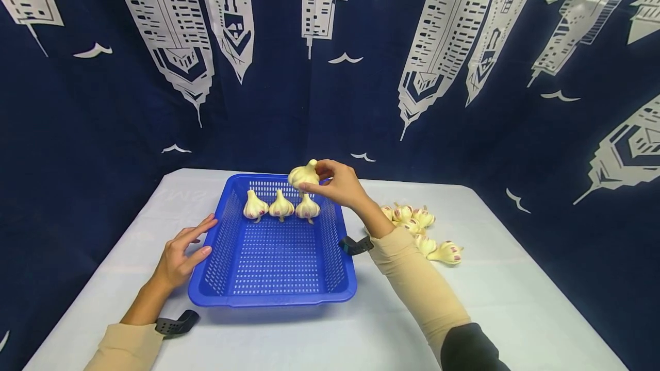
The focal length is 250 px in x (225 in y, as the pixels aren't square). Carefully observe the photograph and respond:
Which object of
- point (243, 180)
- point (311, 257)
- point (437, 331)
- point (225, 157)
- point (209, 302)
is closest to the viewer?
point (437, 331)

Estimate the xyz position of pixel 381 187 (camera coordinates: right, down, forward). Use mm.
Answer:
(192, 7, 811)

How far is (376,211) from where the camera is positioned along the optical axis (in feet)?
1.362

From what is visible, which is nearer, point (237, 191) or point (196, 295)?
point (196, 295)

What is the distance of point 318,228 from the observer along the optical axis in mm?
612

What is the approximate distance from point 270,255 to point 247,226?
0.349ft

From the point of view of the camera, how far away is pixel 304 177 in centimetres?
45.8

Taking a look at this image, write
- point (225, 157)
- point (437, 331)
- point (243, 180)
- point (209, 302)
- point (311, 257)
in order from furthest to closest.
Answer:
point (225, 157) > point (243, 180) > point (311, 257) > point (209, 302) > point (437, 331)

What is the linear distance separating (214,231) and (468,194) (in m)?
0.785

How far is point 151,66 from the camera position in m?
0.533

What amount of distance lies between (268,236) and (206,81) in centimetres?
43.2

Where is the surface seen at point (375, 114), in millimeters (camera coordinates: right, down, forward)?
(147, -222, 690)

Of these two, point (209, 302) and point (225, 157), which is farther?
point (225, 157)

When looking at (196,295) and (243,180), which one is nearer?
(196,295)

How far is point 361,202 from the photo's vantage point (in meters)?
0.421

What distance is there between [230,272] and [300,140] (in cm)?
43.1

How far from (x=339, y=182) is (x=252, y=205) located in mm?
265

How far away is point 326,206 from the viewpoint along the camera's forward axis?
63.9 centimetres

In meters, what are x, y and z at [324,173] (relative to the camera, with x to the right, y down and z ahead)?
(0.002, -0.028, 0.500)

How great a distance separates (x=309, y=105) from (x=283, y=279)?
0.469 m

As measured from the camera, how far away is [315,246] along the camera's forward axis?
586 mm

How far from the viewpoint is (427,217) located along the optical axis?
64.6 centimetres

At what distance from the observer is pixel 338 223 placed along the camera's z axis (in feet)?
1.753
